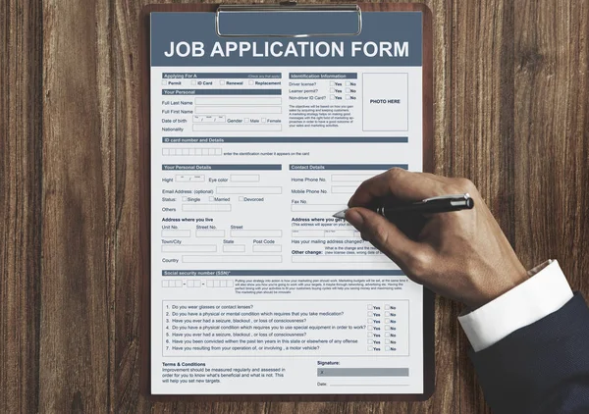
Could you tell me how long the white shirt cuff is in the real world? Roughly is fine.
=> 8 cm
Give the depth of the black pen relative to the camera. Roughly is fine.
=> 64 cm
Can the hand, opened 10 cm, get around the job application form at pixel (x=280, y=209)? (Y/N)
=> N
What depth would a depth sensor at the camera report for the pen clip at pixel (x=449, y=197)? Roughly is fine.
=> 64 cm
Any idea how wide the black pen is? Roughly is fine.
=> 1 cm
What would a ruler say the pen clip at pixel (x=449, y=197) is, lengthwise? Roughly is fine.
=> 4 cm
